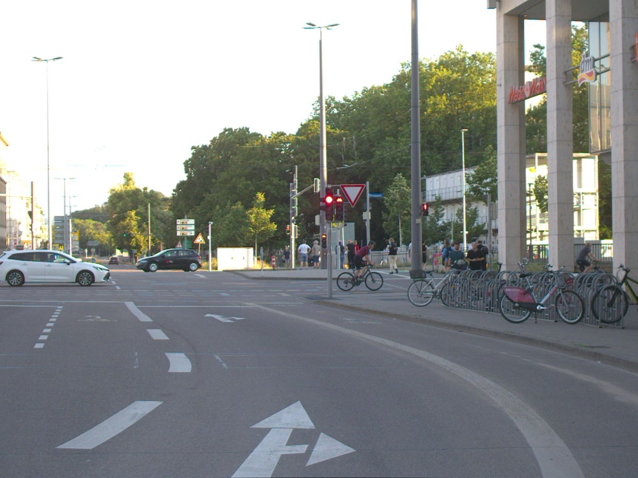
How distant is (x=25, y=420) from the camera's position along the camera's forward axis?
10.9 metres

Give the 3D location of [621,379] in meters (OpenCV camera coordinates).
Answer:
(3.35, 1.55, 15.11)

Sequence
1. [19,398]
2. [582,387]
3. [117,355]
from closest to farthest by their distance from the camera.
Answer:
[19,398] < [582,387] < [117,355]

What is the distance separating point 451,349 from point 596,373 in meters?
3.92

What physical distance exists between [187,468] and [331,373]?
270 inches

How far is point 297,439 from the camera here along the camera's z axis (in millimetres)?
9939

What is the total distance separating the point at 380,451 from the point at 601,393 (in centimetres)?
474

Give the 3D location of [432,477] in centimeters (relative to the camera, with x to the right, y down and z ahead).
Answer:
(70, 146, 838)

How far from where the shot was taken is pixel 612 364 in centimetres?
1731

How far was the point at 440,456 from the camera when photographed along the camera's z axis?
9157 millimetres

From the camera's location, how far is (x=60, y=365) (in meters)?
15.9

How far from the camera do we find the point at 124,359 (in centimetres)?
1689

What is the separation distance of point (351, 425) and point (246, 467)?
2183mm

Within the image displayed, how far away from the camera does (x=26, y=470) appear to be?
850cm

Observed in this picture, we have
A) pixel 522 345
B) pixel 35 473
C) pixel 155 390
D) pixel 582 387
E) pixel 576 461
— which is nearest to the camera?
pixel 35 473

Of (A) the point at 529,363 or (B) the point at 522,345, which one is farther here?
(B) the point at 522,345

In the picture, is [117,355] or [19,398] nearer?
[19,398]

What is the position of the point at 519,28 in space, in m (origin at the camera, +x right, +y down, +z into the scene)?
(6.60, -6.89, 44.92)

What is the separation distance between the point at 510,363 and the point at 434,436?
24.1 feet

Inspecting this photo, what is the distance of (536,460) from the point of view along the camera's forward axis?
904 centimetres

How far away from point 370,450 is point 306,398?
3.27 metres

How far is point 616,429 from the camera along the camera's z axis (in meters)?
10.7

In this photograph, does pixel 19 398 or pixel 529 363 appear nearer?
pixel 19 398
